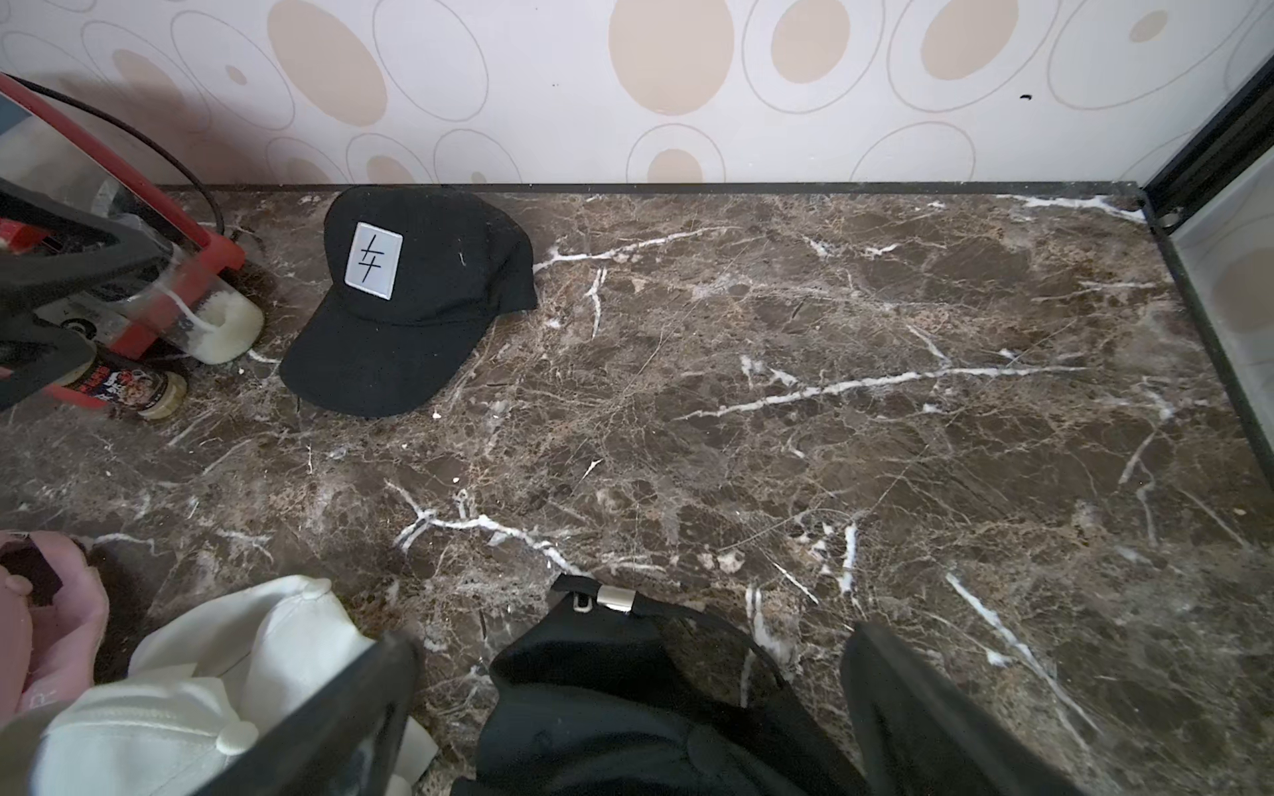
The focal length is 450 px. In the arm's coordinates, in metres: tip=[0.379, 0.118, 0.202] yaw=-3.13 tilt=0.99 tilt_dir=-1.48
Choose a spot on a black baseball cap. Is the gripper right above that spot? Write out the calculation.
Black baseball cap: pixel (426, 255)
Spot straight below the gripper: (676, 664)
Error right in the image ≈ -0.185 m
Error up in the image ≈ 0.261 m
Image right, in the arm's axes = (cos(yaw), sin(yaw)) = (cos(-3.13), sin(-3.13)) = (-1.000, -0.012)
Image up, in the arm's axes = (-sin(yaw), cos(yaw)) = (0.012, -1.000)
Move = error right × image right + error up × image up = -0.185 × (-1.000, -0.012) + 0.261 × (0.012, -1.000) = (0.188, -0.259) m
Goal = tip + move = (0.379, 0.118) + (0.188, -0.259) = (0.567, -0.141) m
Length of the move = √(0.188² + (-0.259)²) = 0.320 m
Lined up (within 0.02 m)? 0.320 ≥ 0.02, so no
